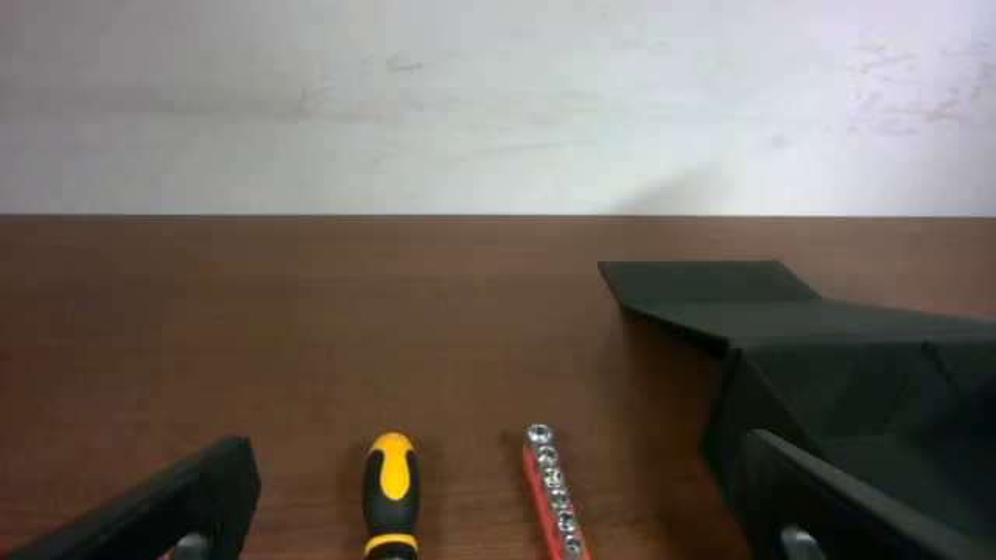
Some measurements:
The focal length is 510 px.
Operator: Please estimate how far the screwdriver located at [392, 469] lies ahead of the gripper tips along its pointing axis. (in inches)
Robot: 4.7 in in the pointing direction.
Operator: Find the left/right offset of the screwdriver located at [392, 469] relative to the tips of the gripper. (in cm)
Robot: Estimate: 5.4 cm to the left.
